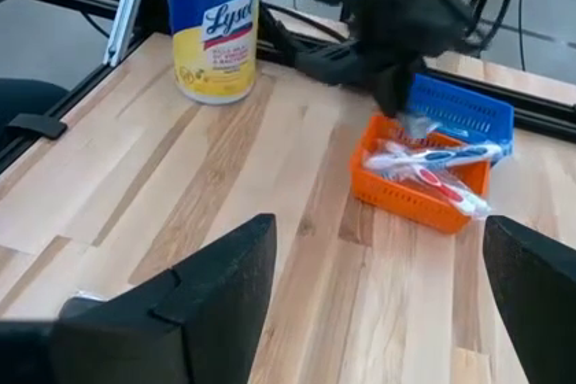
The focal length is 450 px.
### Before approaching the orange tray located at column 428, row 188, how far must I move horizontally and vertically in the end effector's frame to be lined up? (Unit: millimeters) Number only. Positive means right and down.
87, 151

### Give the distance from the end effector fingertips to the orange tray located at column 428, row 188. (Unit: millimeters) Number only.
395

